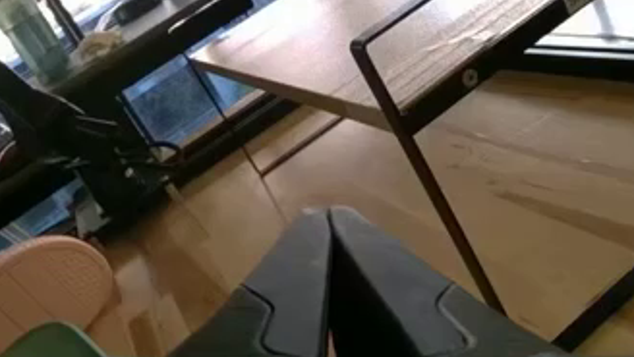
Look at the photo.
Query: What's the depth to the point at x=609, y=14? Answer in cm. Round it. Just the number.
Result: 56
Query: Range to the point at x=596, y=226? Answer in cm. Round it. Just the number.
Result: 36
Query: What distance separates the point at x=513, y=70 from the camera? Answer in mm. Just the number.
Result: 585
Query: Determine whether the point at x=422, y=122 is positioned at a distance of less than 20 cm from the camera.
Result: no
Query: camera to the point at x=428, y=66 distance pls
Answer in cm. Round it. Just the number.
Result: 26
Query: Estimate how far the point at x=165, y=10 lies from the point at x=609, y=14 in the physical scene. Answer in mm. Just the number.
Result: 877
